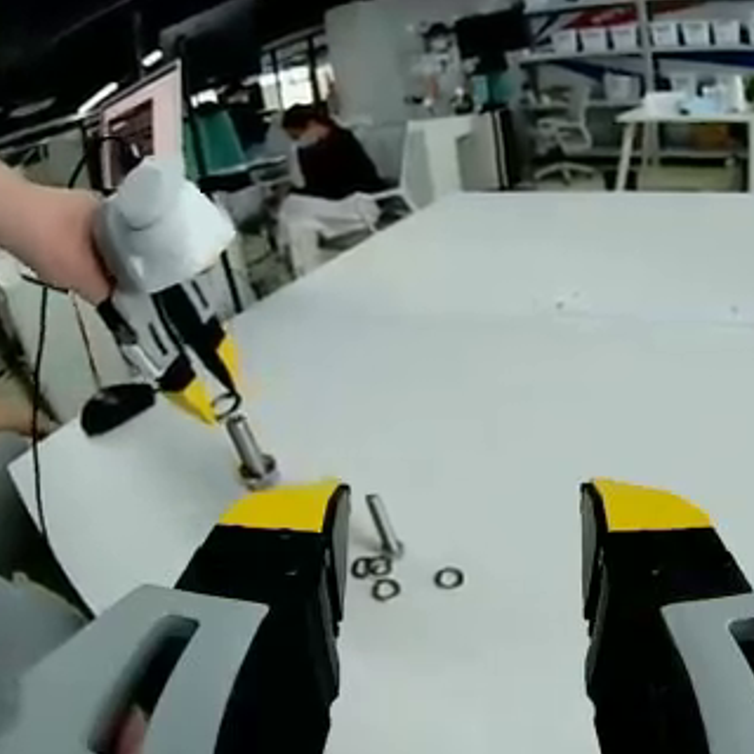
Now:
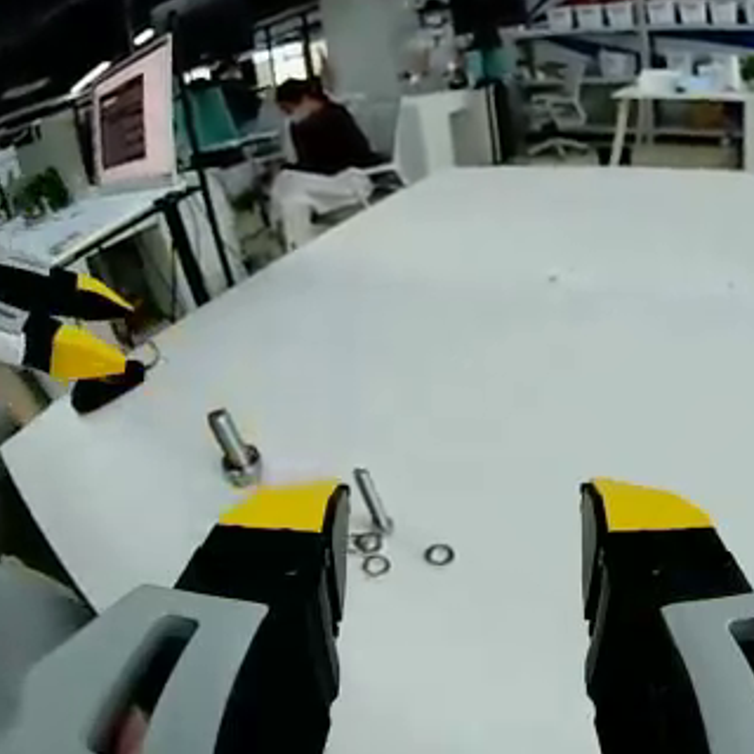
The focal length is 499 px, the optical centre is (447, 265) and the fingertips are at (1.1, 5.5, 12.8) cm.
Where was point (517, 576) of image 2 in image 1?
[524, 597]
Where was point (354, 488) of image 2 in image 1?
[360, 502]
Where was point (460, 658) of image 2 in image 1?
[468, 677]
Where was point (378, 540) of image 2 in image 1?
[388, 564]
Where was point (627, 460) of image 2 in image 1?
[632, 469]
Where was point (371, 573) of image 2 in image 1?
[380, 597]
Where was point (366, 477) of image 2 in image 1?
[377, 501]
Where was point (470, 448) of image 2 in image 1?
[478, 472]
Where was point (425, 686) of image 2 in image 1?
[433, 704]
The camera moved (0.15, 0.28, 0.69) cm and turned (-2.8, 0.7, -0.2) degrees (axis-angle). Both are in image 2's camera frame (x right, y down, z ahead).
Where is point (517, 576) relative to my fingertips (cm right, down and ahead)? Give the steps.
Match in image 1: (524, 597)
Lens distortion: too large to triangulate
Depth by eye ≈ 25.9 cm
Right of the camera ≈ 4.3 cm
Down from the camera ≈ 18.9 cm
Offset = (right, down, depth) - fingertips = (4.3, 18.9, 25.9) - (1.1, 5.5, 12.8) = (3.2, 13.4, 13.1) cm
Would the fingertips close on that exact spot? no
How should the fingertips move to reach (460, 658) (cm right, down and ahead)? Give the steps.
Match in image 1: (468, 677)
Lens distortion: too large to triangulate
Depth by eye ≈ 21.0 cm
Right of the camera ≈ 0.7 cm
Down from the camera ≈ 21.5 cm
Offset = (right, down, depth) - fingertips = (0.7, 21.5, 21.0) - (1.1, 5.5, 12.8) = (-0.4, 16.0, 8.2) cm
Would the fingertips close on that exact spot? no
